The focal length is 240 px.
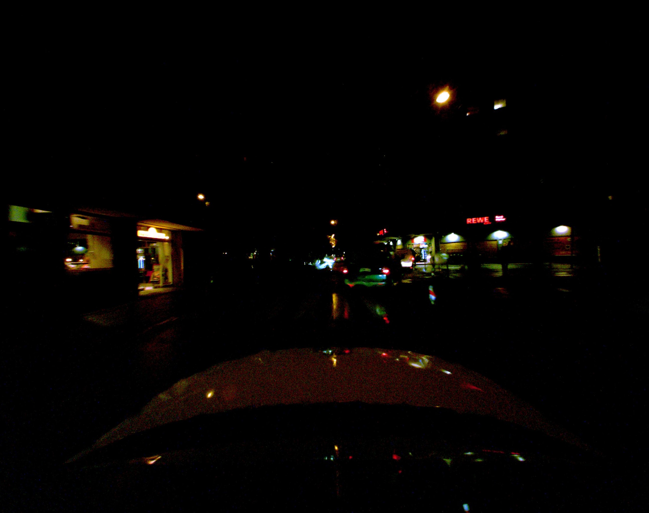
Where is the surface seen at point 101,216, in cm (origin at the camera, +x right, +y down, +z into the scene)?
(-765, -129, 814)

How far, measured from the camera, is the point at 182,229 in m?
12.6

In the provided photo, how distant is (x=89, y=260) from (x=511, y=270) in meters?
22.7

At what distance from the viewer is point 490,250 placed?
2478 centimetres

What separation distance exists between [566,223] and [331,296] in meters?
24.1

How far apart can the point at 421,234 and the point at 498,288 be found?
21.1 meters

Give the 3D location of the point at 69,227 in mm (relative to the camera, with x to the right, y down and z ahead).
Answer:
(-7684, -794, 7203)

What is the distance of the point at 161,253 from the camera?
11.9 meters

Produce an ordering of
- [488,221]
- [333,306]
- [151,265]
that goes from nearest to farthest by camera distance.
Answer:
[333,306]
[151,265]
[488,221]

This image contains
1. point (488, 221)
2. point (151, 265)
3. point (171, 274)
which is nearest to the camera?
point (151, 265)

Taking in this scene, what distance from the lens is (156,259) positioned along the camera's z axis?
11.6 m

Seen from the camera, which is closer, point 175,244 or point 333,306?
point 333,306

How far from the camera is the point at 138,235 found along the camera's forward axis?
396 inches

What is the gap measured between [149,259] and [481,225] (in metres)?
28.1

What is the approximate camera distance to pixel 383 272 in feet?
30.0

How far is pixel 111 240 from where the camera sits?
860cm

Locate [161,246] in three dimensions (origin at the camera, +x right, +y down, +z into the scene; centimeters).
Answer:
(-819, -41, 1187)

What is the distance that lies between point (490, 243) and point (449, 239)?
3.81m

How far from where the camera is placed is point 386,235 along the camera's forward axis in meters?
30.0

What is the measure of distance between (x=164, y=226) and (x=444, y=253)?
2548 centimetres

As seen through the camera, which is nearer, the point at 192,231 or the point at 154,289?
the point at 154,289

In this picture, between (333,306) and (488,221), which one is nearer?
(333,306)

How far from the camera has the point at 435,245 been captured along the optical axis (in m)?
27.0
